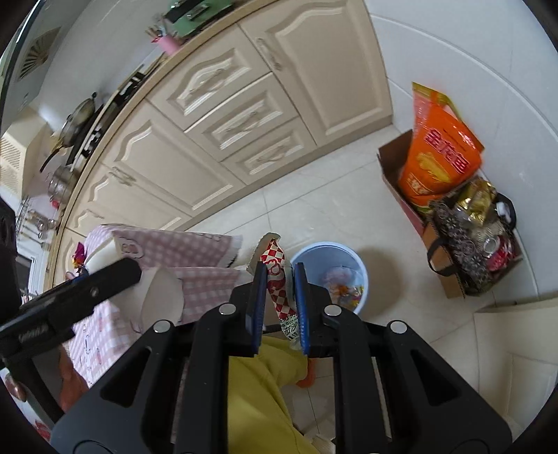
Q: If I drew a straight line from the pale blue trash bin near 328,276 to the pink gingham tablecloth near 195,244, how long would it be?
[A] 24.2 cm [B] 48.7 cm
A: B
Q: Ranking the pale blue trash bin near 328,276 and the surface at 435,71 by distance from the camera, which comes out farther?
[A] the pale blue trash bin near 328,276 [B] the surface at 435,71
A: A
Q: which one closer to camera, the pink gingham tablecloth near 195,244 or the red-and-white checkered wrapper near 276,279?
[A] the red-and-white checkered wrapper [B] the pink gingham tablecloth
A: A
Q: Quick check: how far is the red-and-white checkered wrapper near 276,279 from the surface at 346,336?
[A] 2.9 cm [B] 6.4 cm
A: B
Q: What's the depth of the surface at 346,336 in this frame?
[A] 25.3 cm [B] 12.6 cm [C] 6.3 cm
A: C
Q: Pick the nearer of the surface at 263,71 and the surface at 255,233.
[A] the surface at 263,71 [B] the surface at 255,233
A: A
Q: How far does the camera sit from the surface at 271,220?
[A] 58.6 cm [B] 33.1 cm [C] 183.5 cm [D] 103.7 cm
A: D
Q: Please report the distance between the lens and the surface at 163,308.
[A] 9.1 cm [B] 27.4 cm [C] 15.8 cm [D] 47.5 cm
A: B
